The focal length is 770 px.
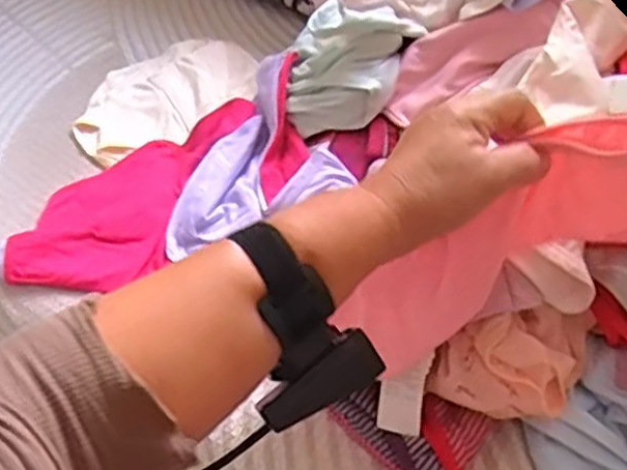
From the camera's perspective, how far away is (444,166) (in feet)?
1.31

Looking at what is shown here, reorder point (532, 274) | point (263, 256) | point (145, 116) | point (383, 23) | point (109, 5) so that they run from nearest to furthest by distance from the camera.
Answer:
point (263, 256)
point (532, 274)
point (383, 23)
point (145, 116)
point (109, 5)

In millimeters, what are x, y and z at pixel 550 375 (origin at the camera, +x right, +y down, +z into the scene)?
(166, 99, 540)

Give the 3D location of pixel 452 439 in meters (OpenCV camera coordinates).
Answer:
(0.101, 0.150, 0.562)

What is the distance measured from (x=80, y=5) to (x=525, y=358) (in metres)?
0.70

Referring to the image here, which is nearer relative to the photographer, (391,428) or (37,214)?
(391,428)

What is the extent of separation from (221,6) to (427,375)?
59.2 cm

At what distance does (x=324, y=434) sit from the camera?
0.58 m

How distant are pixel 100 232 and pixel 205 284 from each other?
35.2 centimetres

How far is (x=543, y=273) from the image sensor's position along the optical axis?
52.6 cm

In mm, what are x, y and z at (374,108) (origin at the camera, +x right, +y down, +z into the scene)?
(55, -114, 691)

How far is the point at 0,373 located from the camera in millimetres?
312

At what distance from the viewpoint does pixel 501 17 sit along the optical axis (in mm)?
650

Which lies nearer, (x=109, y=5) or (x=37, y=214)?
(x=37, y=214)

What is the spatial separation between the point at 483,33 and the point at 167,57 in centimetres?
37.5

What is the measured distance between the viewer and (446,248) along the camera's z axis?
48.5 cm

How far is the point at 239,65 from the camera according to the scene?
85.2cm

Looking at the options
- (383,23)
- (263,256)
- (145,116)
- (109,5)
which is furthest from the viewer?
(109,5)

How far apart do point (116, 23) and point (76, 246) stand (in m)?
0.36

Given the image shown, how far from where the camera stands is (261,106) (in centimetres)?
74.3

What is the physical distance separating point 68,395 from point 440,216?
202mm

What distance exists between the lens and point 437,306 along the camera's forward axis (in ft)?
1.66

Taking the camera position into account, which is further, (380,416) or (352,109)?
(352,109)
